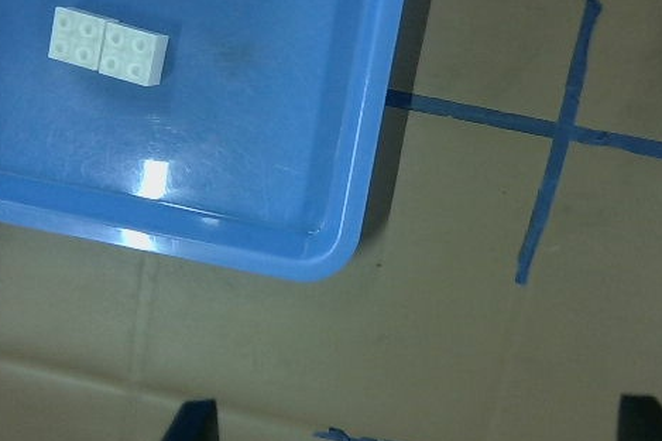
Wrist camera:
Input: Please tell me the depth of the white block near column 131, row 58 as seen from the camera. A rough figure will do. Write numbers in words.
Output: Four hundred four millimetres.
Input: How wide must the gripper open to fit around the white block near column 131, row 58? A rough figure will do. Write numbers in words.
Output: Thirty-seven millimetres.
